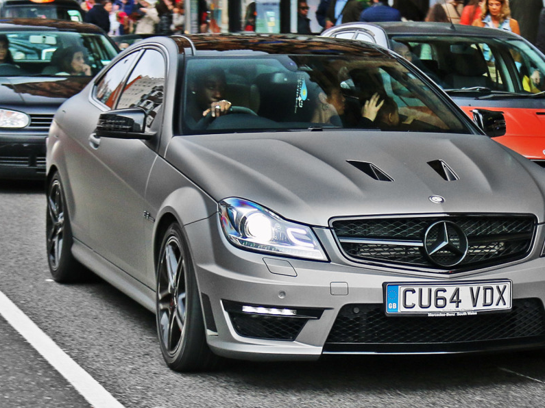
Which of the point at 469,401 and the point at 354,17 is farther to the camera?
the point at 354,17

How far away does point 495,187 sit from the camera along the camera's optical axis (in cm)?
519

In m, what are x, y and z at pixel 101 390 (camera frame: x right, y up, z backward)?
(-0.68, -0.74, -5.09)

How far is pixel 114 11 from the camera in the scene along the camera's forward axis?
2700cm

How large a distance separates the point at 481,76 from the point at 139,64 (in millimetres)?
4254

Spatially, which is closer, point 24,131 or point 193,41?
point 193,41

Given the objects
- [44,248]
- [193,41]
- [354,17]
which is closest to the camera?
[193,41]

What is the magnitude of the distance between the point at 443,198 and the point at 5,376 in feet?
6.39

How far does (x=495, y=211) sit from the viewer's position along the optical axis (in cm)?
498

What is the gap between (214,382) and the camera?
519 cm

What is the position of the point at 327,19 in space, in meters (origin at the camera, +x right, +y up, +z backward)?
(0.91, 3.07, -21.08)

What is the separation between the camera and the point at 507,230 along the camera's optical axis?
16.4 ft

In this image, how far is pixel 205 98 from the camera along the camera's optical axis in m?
6.02

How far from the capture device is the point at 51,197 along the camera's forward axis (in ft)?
25.1

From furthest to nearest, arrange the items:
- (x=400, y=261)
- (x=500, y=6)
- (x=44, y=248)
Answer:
(x=500, y=6) > (x=44, y=248) > (x=400, y=261)

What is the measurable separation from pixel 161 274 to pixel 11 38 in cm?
790

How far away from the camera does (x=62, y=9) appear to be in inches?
950

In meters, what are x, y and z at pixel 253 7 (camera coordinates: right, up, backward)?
(-0.34, 3.52, -22.68)

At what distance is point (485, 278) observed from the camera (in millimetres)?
4887

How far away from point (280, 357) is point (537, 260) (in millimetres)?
1084

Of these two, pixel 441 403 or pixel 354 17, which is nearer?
pixel 441 403

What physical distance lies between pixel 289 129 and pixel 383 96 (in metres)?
0.60

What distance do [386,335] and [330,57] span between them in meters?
1.95
